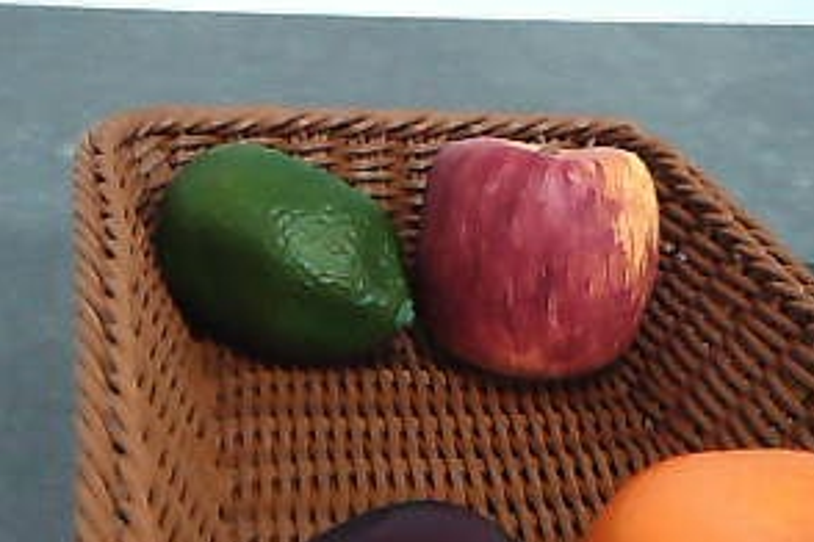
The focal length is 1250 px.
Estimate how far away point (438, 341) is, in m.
0.375
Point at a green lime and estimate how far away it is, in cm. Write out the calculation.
Location: (283, 258)
Edges: (162, 207), (411, 314)
Apparent span = √((411 - 162)² + (314 - 207)²) = 271 px
True span ≈ 8.0 cm
Depth = focal length × true span / apparent span = 1250 × 8.0 / 271 = 36.9 cm
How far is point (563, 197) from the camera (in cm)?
34.3
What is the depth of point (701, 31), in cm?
76.8
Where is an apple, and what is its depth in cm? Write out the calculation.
Location: (541, 239)
Edges: (419, 251), (654, 269)
Apparent span = √((654 - 419)² + (269 - 251)²) = 236 px
True span ≈ 6.6 cm
Depth = focal length × true span / apparent span = 1250 × 6.6 / 236 = 35.0 cm
